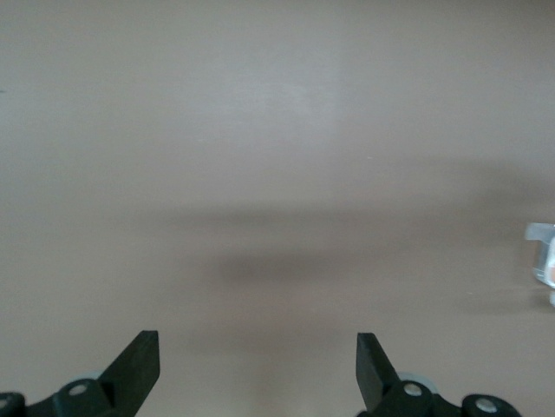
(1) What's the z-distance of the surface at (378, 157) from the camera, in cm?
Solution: 54.8 centimetres.
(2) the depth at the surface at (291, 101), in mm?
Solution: 527 millimetres.
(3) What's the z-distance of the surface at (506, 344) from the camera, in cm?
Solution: 62.4 centimetres.
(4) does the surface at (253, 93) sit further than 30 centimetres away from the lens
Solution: Yes.
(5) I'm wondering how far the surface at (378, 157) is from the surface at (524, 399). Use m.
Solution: 0.558 metres.
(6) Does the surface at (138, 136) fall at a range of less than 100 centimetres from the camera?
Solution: Yes.
